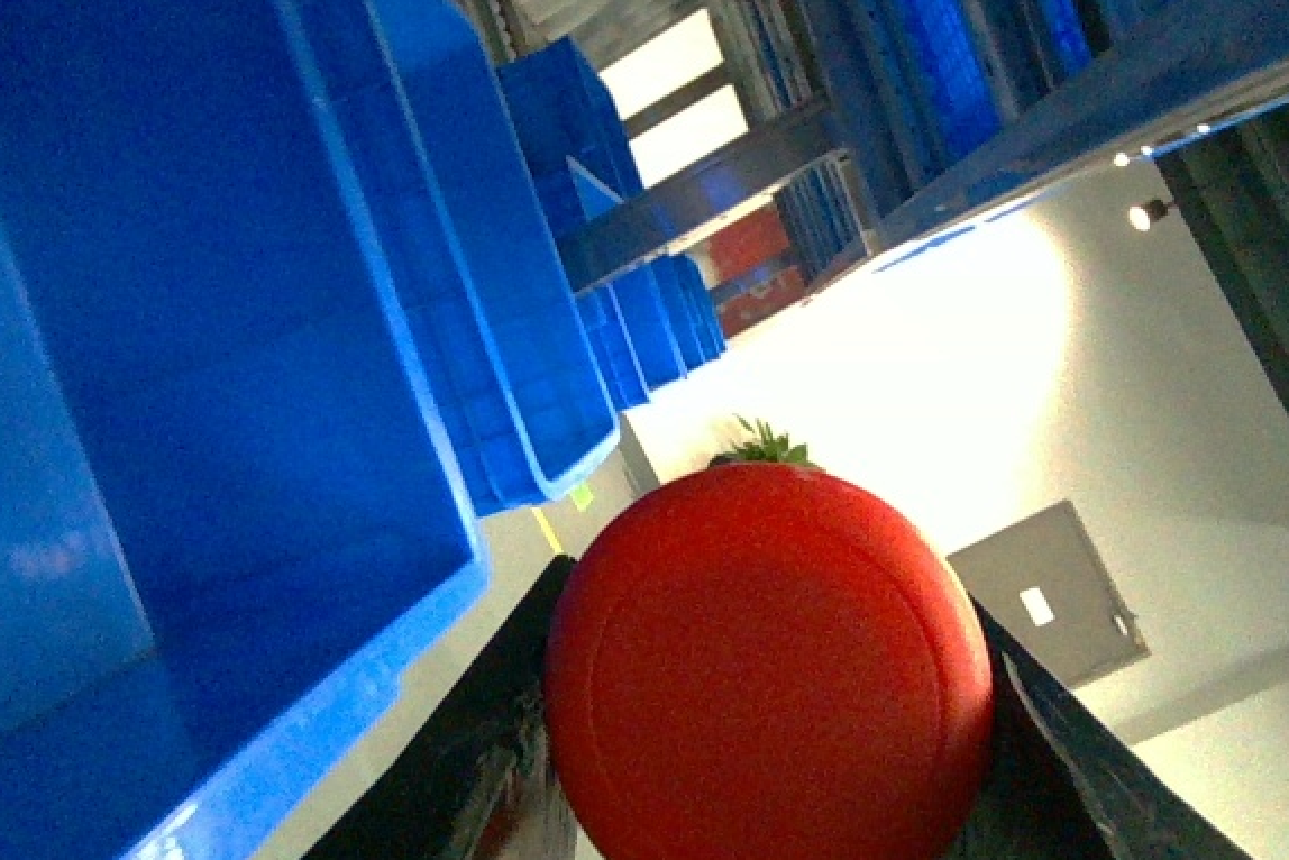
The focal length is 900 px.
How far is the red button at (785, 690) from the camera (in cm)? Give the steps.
True size ≈ 3.7 cm
Edges: (546, 690), (991, 690)
Size in the image = 991 - 546 = 445 px
Distance = focal length · true size / size in the image = 900 · 3.7 / 445 = 7.5 cm
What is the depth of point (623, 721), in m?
0.07
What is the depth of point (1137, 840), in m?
0.06
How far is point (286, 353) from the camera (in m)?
0.40
